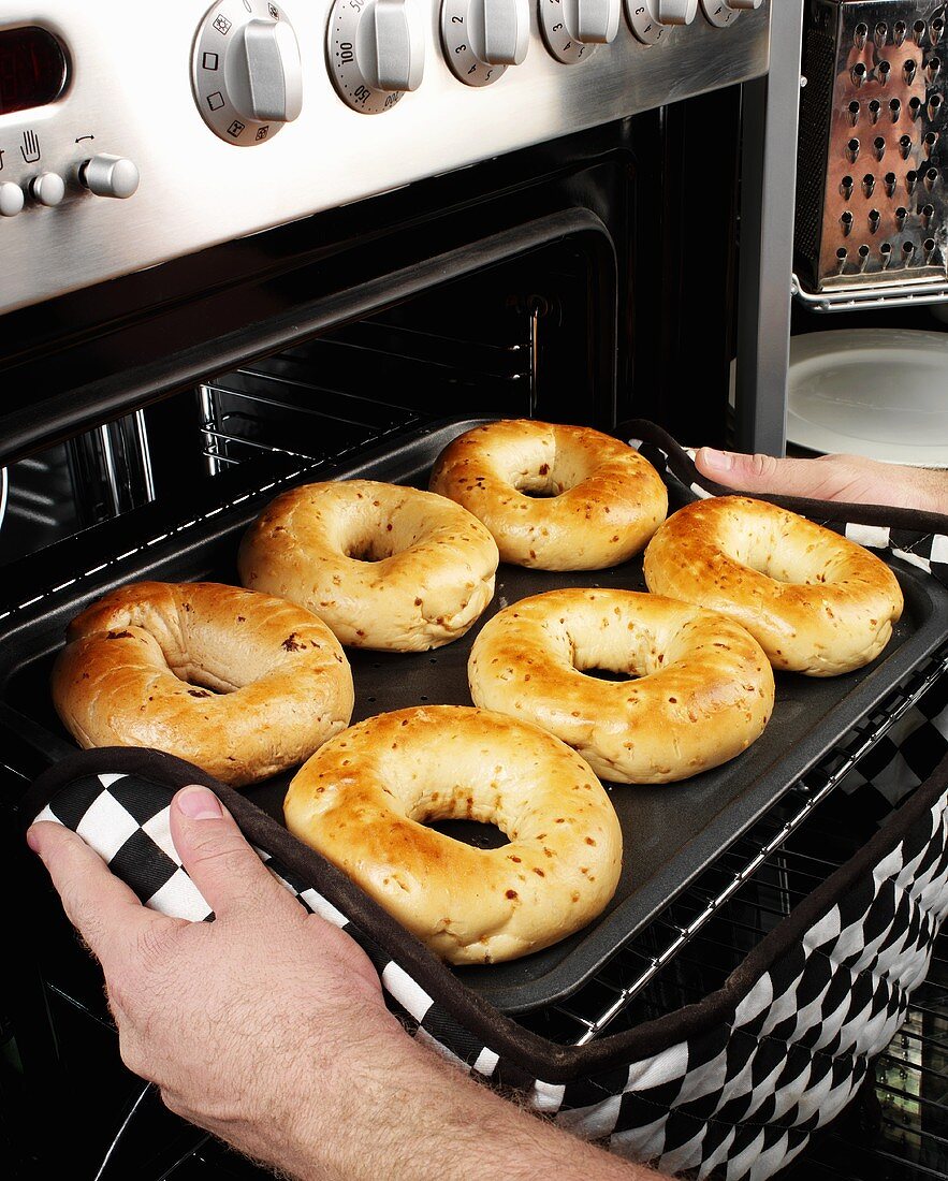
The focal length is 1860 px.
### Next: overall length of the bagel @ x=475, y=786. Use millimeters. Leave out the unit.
105

